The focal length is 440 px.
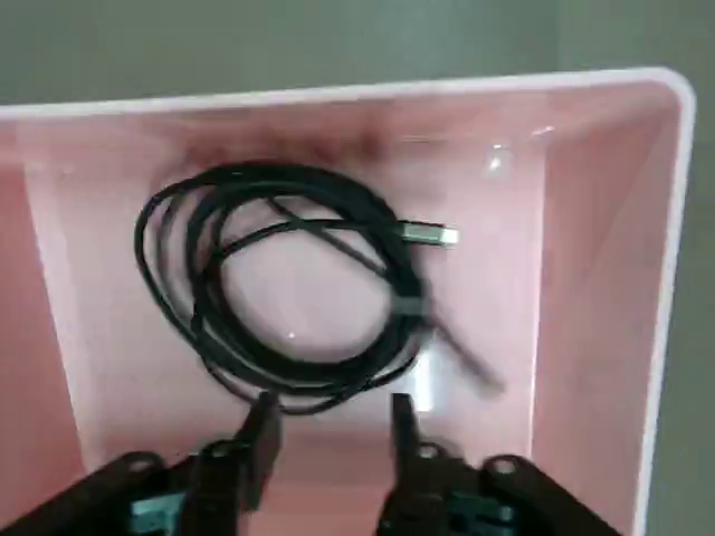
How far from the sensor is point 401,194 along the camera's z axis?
24.1 cm

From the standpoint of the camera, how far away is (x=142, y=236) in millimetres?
253

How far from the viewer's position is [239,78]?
0.234 m

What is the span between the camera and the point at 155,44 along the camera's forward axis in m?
0.232

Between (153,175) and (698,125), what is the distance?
299 millimetres

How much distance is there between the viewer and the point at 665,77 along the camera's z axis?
13.0 cm

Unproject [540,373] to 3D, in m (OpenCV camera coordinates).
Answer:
(0.105, 0.058, 0.251)

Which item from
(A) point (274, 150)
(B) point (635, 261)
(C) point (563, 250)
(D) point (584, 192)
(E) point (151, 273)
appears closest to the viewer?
(B) point (635, 261)

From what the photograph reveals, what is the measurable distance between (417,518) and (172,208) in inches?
8.95

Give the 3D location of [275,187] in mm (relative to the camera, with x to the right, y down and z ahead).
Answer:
(-44, -45, 225)

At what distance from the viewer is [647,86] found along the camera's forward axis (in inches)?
5.36

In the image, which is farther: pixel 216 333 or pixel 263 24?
pixel 216 333

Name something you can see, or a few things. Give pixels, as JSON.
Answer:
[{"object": "coiled black cable", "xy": [380, 225]}]

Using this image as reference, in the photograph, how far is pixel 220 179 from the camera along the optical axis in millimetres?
229

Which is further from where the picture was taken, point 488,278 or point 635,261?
point 488,278

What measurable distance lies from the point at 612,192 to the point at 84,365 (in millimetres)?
314

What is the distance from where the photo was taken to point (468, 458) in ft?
0.912

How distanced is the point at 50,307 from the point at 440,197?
0.823 feet
